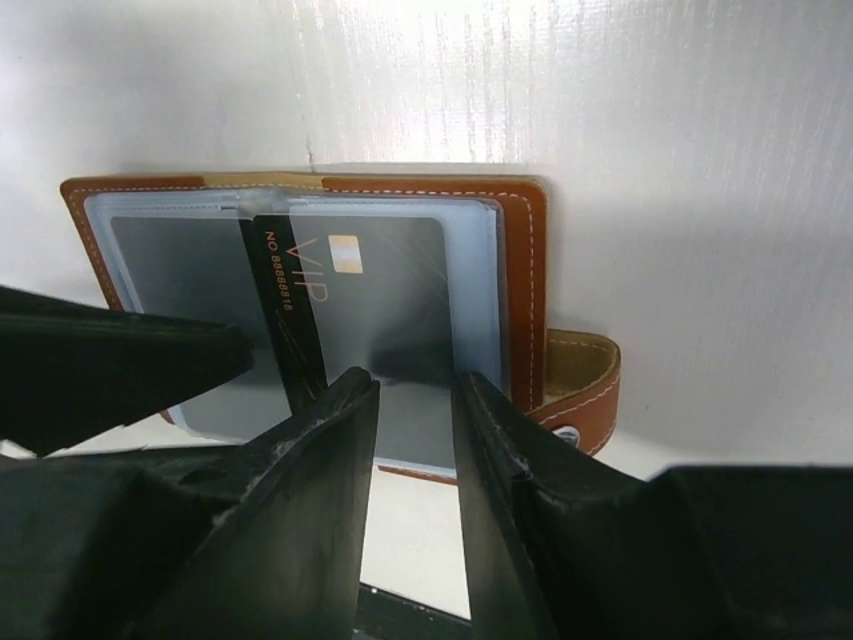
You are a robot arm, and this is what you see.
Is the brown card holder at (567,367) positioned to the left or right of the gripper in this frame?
Right
